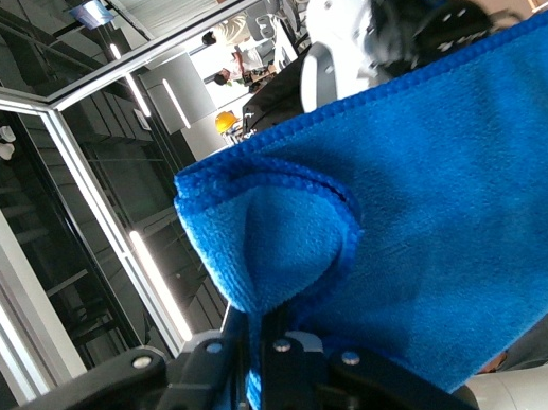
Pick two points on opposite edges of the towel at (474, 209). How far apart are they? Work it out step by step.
Physical span ≈ 12.2 cm
Edges: (401, 77), (536, 320)
Span in the image = √((536 − 401)² + (320 − 77)²) = 278 px
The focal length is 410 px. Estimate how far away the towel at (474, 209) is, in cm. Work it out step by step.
Depth = focal length × physical span / span in the image = 410 × 12.2 / 278 = 18.0 cm
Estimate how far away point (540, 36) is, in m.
0.207
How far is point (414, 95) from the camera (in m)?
0.197
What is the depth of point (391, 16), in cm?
22.2
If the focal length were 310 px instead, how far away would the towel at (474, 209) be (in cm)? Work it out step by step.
Depth = focal length × physical span / span in the image = 310 × 12.2 / 278 = 13.6 cm
